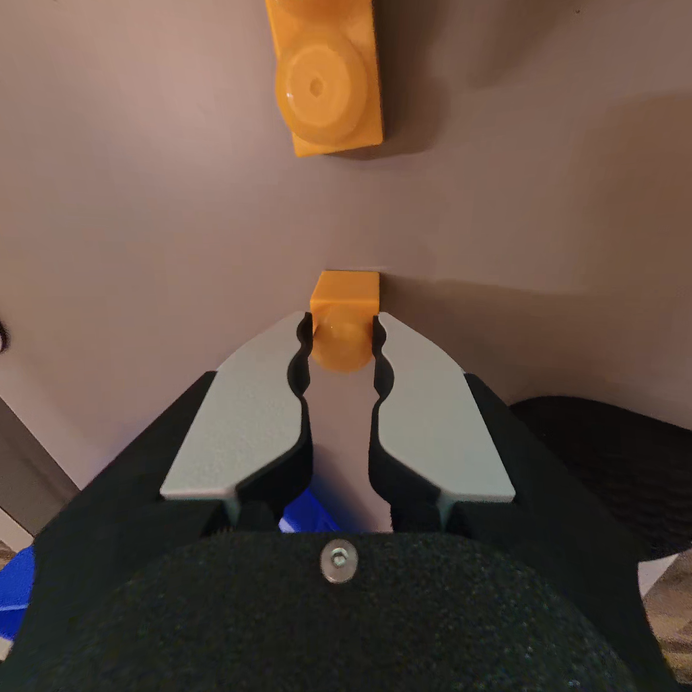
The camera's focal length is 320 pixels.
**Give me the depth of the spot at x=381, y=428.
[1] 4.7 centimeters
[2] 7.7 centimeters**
2

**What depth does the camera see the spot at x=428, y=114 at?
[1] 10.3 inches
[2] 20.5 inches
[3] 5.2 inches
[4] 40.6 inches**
3

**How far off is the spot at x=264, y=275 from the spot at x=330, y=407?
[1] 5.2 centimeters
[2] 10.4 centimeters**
2

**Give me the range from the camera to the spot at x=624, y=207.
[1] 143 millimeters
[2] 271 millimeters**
1

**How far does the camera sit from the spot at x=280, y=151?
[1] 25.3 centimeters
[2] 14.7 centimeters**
2

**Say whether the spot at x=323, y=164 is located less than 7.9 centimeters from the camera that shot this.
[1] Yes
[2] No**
2

